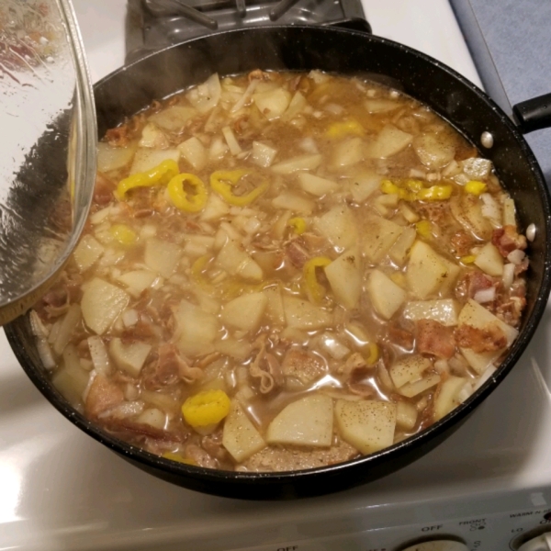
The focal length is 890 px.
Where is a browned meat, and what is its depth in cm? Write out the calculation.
Location: (297, 458)
Opposite edges: (242, 465), (357, 452)
Apparent size = √((357 − 242)² + (465 − 452)²) = 116 px
True size ≈ 6.0 cm
Distance = focal length × true size ÷ apparent size = 890 × 6.0 ÷ 116 = 46.0 cm
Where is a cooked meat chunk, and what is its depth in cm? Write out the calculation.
Location: (481, 338)
Opposite edges: (455, 334), (506, 340)
Apparent size = √((506 − 455)² + (340 − 334)²) = 51 px
True size ≈ 2.8 cm
Distance = focal length × true size ÷ apparent size = 890 × 2.8 ÷ 51 = 48.9 cm
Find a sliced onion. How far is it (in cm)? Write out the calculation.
Location: (99, 355)
Opposite edges: (93, 337), (106, 374)
Apparent size = √((106 − 93)² + (374 − 337)²) = 39 px
True size ≈ 2.2 cm
Distance = focal length × true size ÷ apparent size = 890 × 2.2 ÷ 39 = 50.2 cm
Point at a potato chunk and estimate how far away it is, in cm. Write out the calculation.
Location: (304, 422)
Opposite edges: (266, 436), (332, 411)
Apparent size = √((332 − 266)² + (436 − 411)²) = 71 px
True size ≈ 3.7 cm
Distance = focal length × true size ÷ apparent size = 890 × 3.7 ÷ 71 = 46.4 cm
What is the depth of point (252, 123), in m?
0.611
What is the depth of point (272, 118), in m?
0.613
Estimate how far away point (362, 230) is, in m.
0.543
